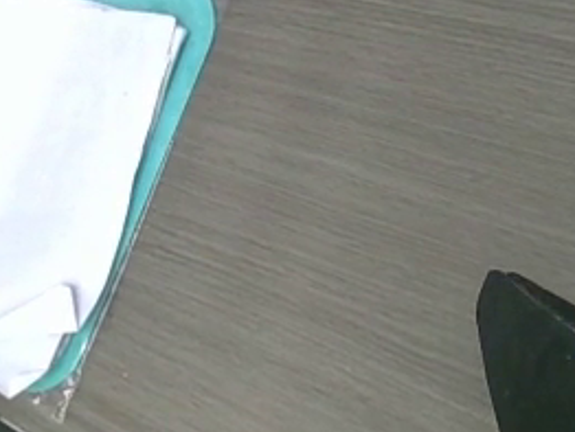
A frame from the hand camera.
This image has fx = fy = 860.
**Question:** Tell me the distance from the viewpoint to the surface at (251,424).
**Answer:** 41.9 cm.

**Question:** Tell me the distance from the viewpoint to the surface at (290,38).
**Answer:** 44.3 cm.

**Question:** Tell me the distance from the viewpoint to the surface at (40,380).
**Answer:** 47.1 cm.

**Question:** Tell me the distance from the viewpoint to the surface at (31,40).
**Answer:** 51.5 cm.

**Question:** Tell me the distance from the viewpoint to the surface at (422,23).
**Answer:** 41.4 cm.

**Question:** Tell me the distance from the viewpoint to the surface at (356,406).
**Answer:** 39.8 cm.

